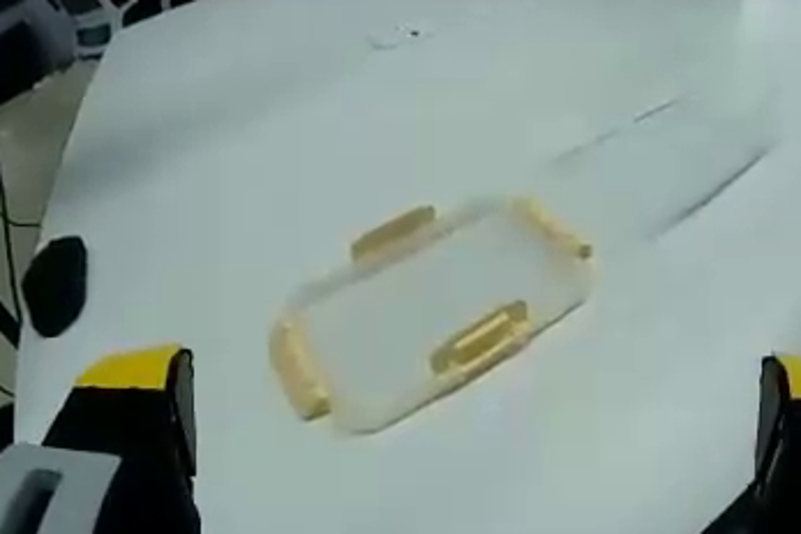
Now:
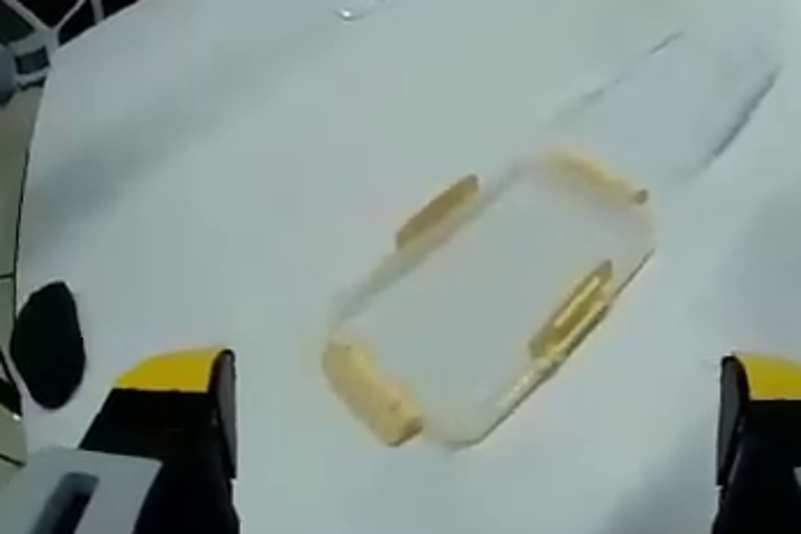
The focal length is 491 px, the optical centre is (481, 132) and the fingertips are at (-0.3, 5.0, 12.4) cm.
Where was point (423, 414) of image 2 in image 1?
[331, 398]
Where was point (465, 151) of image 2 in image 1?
[440, 184]
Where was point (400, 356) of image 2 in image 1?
[331, 349]
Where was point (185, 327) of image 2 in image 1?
[173, 291]
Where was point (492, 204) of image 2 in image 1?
[449, 235]
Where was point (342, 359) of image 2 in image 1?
[281, 339]
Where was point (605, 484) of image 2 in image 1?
[485, 494]
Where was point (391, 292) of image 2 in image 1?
[344, 294]
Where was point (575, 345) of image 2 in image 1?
[483, 370]
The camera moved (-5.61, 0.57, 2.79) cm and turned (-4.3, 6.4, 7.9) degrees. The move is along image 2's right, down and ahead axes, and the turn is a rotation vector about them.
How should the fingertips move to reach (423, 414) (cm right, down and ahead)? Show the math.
In image 1: (331, 398)
Lens distortion: too large to triangulate
Depth ≈ 20.3 cm
Right of the camera ≈ -2.7 cm
Down from the camera ≈ 13.3 cm
From the fingertips = (right, down, depth) − fingertips = (-2.7, 13.3, 20.3) − (-0.3, 5.0, 12.4) = (-2.4, 8.3, 7.9) cm
If I closed now, would that point be between the fingertips? no
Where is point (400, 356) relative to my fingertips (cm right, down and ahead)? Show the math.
In image 1: (331, 349)
Lens distortion: significant, but it mostly cancels in the depth
Corrected for the turn = (331, 349) rotated by (4.3, -6.4, -7.9) degrees = (304, 336)
Parallax in x = 304 − 400 = -96 px
Pixels from centre = 304 − 481 = -177 px
Depth = (focal length × move right − pixels from centre × move ahead) ÷ parallax = (491 × (-5.61) − (-177) × 2.79) ÷ (-96) = (-2754.51 − (-493.83)) ÷ (-96) = -2260.68 ÷ (-96) = 23.5 cm
Right of the camera ≈ -4.2 cm
Down from the camera ≈ 11.7 cm
From the fingertips = (right, down, depth) − fingertips = (-4.2, 11.7, 23.5) − (-0.3, 5.0, 12.4) = (-3.9, 6.7, 11.1) cm
If I closed now, would that point be between the fingertips? no
